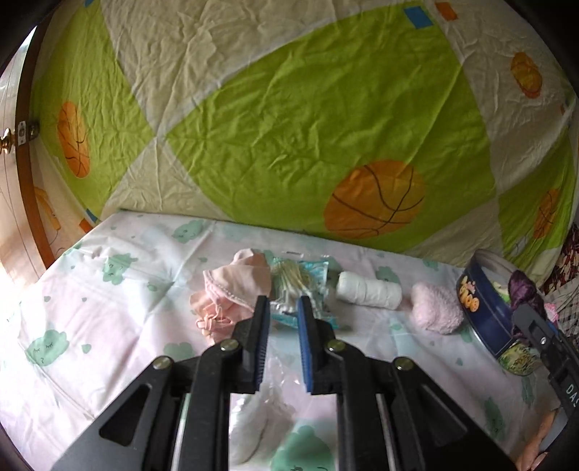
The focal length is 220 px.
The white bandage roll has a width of 1.3 inches.
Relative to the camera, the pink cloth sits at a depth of 8.0 inches.
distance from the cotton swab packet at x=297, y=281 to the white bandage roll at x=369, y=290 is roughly 3.3 inches
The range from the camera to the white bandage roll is 9.2 inches.
